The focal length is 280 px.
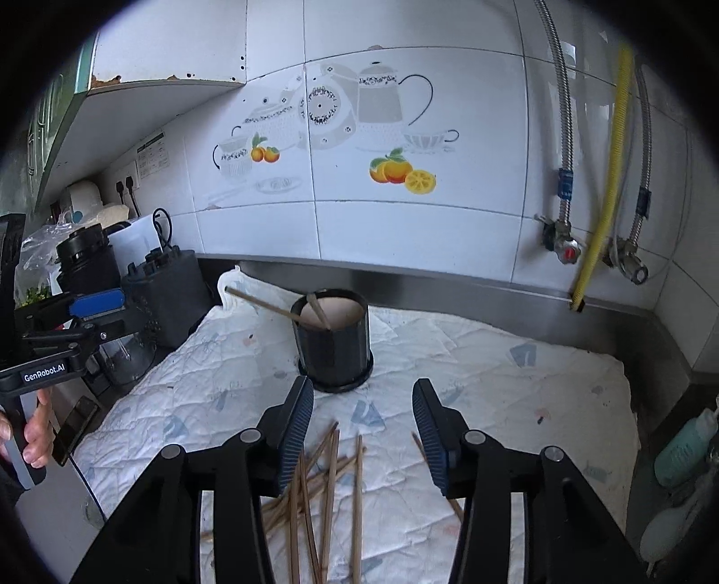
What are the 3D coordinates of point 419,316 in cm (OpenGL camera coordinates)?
(9.6, -1.1, -44.7)

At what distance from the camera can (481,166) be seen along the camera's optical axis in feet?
1.05

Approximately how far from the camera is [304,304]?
384 millimetres

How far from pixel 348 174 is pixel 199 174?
13.99 inches

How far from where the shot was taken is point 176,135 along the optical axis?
433 millimetres

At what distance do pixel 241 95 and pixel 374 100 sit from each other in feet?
0.84

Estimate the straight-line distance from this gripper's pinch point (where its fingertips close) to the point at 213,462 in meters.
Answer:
0.08

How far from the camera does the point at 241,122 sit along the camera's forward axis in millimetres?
387

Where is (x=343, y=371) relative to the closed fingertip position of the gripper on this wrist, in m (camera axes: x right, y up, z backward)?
(-0.025, -0.046, -0.235)

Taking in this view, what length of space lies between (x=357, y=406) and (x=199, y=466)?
30.9 centimetres

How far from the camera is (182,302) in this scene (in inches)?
18.66

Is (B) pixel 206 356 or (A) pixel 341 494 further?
(B) pixel 206 356

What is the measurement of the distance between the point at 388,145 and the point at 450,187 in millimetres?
109

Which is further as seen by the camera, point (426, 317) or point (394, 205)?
point (426, 317)

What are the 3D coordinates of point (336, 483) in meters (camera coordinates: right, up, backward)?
(-0.027, -0.191, -0.261)

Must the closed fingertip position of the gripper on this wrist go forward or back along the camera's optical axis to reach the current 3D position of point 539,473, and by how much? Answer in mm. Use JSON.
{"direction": "back", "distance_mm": 74}

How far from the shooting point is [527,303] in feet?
1.22

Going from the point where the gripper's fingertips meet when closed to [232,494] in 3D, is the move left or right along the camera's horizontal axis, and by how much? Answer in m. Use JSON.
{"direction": "left", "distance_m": 0.033}

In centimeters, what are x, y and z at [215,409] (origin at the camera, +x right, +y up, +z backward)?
(-21.2, -14.4, -34.5)

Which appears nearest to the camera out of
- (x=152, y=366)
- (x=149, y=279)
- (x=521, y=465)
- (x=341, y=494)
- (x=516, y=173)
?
(x=521, y=465)

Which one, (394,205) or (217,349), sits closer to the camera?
(394,205)

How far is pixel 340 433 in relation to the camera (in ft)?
1.05

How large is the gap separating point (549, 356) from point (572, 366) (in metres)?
0.05

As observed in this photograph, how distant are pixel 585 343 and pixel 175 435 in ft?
2.19

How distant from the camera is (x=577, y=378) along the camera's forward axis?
0.33 m

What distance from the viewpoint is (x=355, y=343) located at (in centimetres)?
35.0

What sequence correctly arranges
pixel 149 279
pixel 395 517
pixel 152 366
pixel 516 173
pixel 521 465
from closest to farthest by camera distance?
pixel 521 465, pixel 395 517, pixel 516 173, pixel 149 279, pixel 152 366
